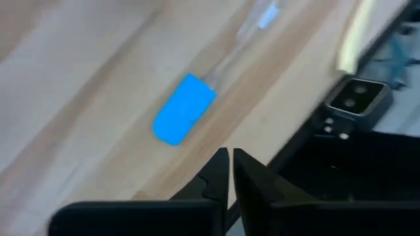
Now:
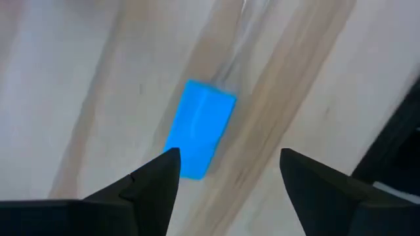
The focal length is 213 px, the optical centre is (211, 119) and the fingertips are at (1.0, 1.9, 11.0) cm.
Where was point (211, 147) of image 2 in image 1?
[189, 124]
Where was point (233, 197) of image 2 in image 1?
[193, 165]
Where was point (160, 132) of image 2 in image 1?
[154, 106]
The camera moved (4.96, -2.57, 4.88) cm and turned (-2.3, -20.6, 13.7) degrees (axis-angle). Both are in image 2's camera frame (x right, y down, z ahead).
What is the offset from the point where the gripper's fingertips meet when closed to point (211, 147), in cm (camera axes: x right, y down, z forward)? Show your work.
Same point in image 1: (189, 124)
Lens distortion: small
Corrected for the turn = (189, 124) rotated by (2.3, 20.6, -13.7) degrees = (267, 111)
Shift in x = 267 - 211 = 56 px
Pixels from centre = 267 - 211 = 56 px
Depth = (focal length * move right - pixels from centre * move ahead) / shift = (213 * 4.96 - 56 * 4.88) / 56 = (1056.48 - 273.28) / 56 = 783.2 / 56 = 14.0 cm
Right of the camera = (x - centre x) * depth / focal length = (211 - 211) * 14.0 / 213 = 0.0 cm
Down from the camera = (y - centre y) * depth / focal length = (147 - 119) * 14.0 / 213 = 1.8 cm
From the fingertips = (right, down, depth) - fingertips = (0.0, 1.8, 14.0) - (1.0, 1.9, 11.0) = (-1.0, -0.1, 3.0) cm
Between the fingers? no
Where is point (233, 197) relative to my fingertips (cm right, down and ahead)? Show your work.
Same point in image 1: (193, 165)
Lens distortion: small
Corrected for the turn = (193, 165) rotated by (2.3, 20.6, -13.7) degrees = (281, 152)
Shift in x = 281 - 233 = 48 px
Pixels from centre = 281 - 211 = 70 px
Depth = (focal length * move right - pixels from centre * move ahead) / shift = (213 * 4.96 - 70 * 4.88) / 48 = (1056.48 - 341.6) / 48 = 714.88 / 48 = 14.9 cm
Right of the camera = (x - centre x) * depth / focal length = (233 - 211) * 14.9 / 213 = 1.5 cm
Down from the camera = (y - centre y) * depth / focal length = (197 - 119) * 14.9 / 213 = 5.5 cm
From the fingertips = (right, down, depth) - fingertips = (1.5, 5.5, 14.9) - (1.0, 1.9, 11.0) = (0.5, 3.6, 3.9) cm
Between the fingers? no
